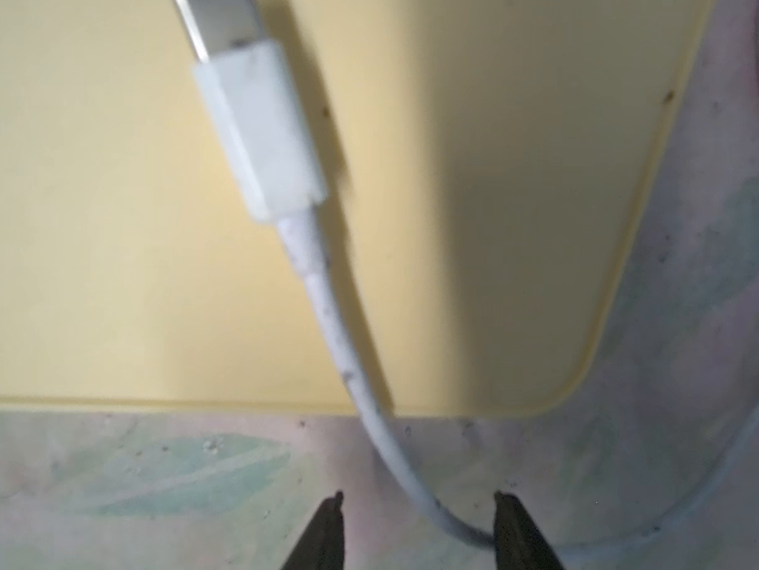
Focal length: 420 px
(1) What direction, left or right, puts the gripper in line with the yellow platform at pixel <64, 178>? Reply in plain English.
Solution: Confirmed: left.
